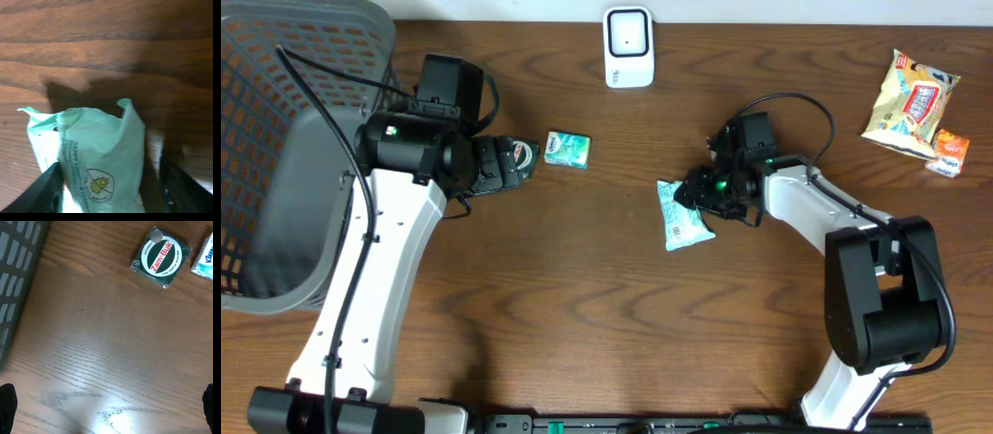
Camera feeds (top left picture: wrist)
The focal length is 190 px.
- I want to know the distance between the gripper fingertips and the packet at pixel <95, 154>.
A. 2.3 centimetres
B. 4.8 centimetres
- A
